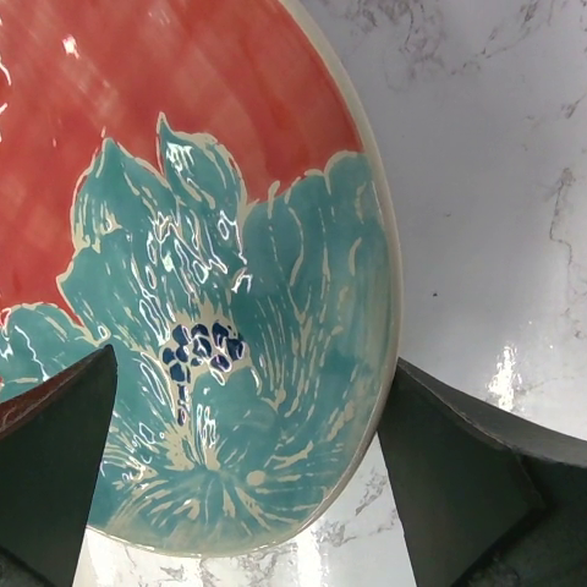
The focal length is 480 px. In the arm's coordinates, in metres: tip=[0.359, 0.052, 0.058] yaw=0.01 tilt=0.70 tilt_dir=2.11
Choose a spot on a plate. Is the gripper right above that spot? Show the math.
Plate: at (147, 177)
Going straight down, the gripper lands at: (248, 354)
Gap right in the picture ≈ -0.037 m
Gap up in the picture ≈ 0.055 m
Picture right, in the arm's axes = (cos(yaw), sin(yaw)) = (cos(0.01), sin(0.01)) = (1.000, 0.010)
Picture up, in the arm's axes = (-sin(yaw), cos(yaw)) = (-0.010, 1.000)
Move = gap right × picture right + gap up × picture up = -0.037 × (1.000, 0.010) + 0.055 × (-0.010, 1.000) = (-0.038, 0.055) m
New position = tip + move = (0.359, 0.052) + (-0.038, 0.055) = (0.321, 0.107) m
Distance to move = √((-0.038)² + 0.055²) = 0.067 m
Lined up (within 0.02 m)? 0.067 ≥ 0.02, so no
